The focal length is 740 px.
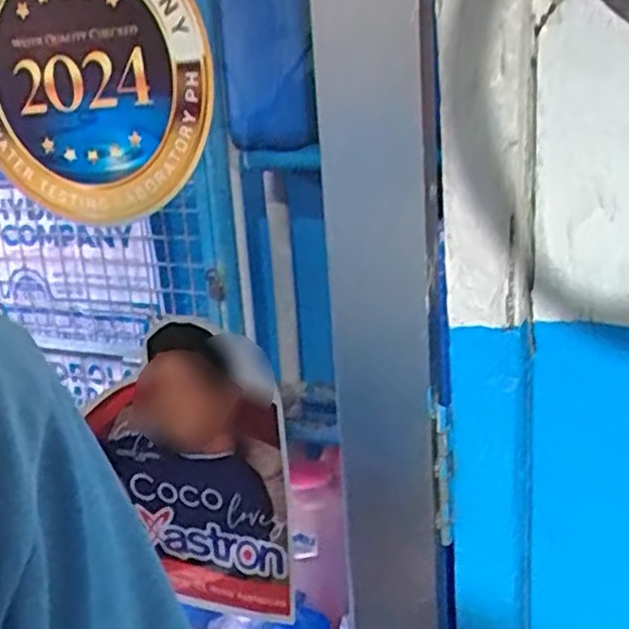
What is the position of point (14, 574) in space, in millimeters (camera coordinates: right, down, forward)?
(-75, 65, 189)

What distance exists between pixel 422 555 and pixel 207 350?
15.8 centimetres

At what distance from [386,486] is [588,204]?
0.178 meters

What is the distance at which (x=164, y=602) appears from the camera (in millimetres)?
259

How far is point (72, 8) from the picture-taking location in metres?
0.370

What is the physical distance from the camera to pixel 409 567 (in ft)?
1.290

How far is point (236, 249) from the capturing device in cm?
136.6

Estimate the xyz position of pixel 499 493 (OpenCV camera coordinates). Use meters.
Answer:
(0.090, 0.086, 0.355)

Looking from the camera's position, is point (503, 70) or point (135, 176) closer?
point (503, 70)

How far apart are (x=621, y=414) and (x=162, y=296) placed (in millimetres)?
1194

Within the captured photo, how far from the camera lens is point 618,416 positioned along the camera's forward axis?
13.01 inches

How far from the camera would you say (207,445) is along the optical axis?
1.384 ft

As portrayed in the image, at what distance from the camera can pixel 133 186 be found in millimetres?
386

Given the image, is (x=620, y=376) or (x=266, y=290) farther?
(x=266, y=290)

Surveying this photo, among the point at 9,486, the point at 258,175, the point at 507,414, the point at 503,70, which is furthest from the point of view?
the point at 258,175

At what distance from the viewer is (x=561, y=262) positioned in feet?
1.045

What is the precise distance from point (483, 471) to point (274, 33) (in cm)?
100.1

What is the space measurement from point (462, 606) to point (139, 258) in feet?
3.893

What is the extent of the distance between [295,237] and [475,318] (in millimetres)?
1091

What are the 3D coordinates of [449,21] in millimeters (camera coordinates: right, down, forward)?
(54, -117, 294)

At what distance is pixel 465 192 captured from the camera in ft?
1.021

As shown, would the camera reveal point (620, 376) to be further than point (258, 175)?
No

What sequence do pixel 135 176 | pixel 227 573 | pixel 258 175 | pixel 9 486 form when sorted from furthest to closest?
pixel 258 175 → pixel 227 573 → pixel 135 176 → pixel 9 486
